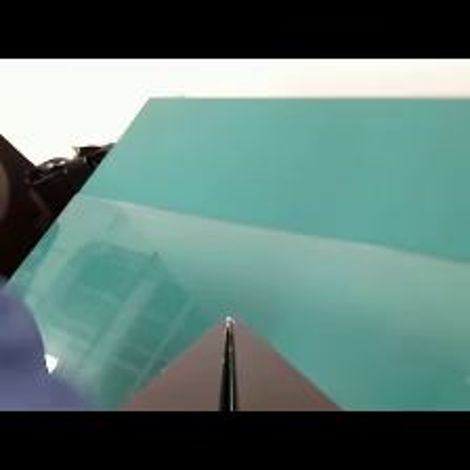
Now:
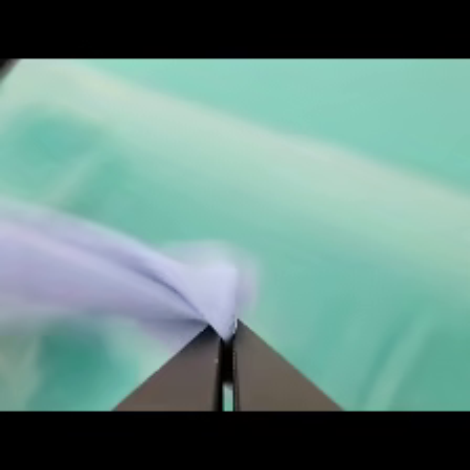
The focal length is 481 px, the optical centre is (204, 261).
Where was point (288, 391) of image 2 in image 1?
on the gripper
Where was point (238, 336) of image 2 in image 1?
on the gripper
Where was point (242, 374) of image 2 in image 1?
on the gripper
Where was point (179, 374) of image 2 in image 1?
on the gripper
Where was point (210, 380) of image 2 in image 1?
on the gripper
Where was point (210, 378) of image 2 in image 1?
on the gripper
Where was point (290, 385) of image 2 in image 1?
on the gripper
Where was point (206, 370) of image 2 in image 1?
on the gripper
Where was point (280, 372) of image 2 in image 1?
on the gripper
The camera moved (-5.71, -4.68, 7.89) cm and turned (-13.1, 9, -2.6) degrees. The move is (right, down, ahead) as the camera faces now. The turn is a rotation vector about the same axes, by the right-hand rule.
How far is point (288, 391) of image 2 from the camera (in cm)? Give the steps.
Same point in image 1: it moves with the camera, so can't triangulate
Depth ≈ 11.1 cm
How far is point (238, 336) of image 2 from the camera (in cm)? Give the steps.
Same point in image 1: it moves with the camera, so can't triangulate
Depth ≈ 14.8 cm
